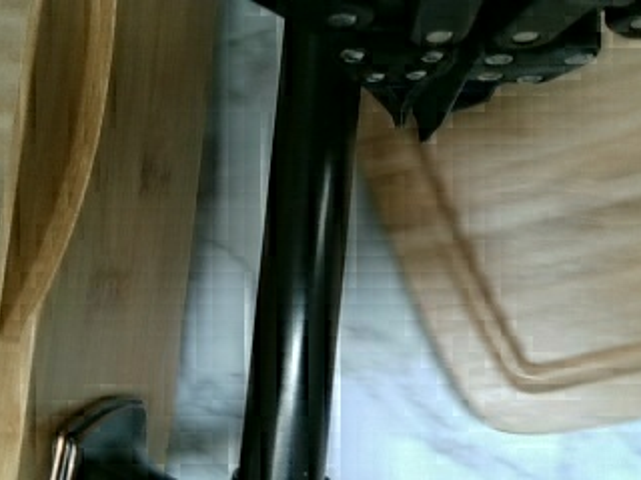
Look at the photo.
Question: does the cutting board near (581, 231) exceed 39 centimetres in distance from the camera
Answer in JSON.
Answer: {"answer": false}

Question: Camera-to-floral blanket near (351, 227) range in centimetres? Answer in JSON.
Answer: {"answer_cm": null}

